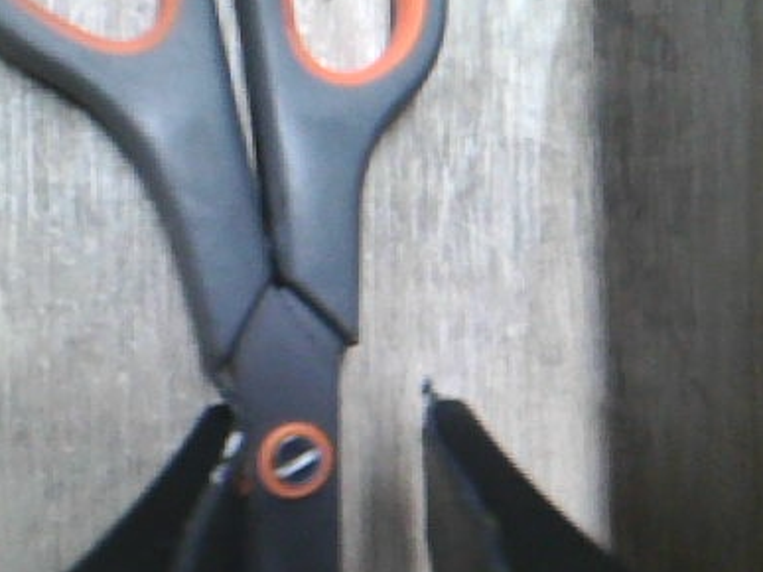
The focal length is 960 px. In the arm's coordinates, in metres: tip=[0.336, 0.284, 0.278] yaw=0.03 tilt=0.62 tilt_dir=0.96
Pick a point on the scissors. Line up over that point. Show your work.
Scissors: pixel (273, 253)
Going straight down, the gripper lands at: (298, 455)
Error right in the picture ≈ -0.002 m
Error up in the picture ≈ 0.029 m
Picture right, in the arm's axes = (cos(yaw), sin(yaw)) = (cos(0.03), sin(0.03)) = (1.000, 0.030)
Picture up, in the arm's axes = (-sin(yaw), cos(yaw)) = (-0.030, 1.000)
Move = error right × picture right + error up × picture up = -0.002 × (1.000, 0.030) + 0.029 × (-0.030, 1.000) = (-0.003, 0.029) m
Target = tip + move = (0.336, 0.284) + (-0.003, 0.029) = (0.333, 0.313) m
Distance to move = √((-0.003)² + 0.029²) = 0.029 m
Lined up to begin with (within 0.02 m)? 0.029 ≥ 0.02, so no
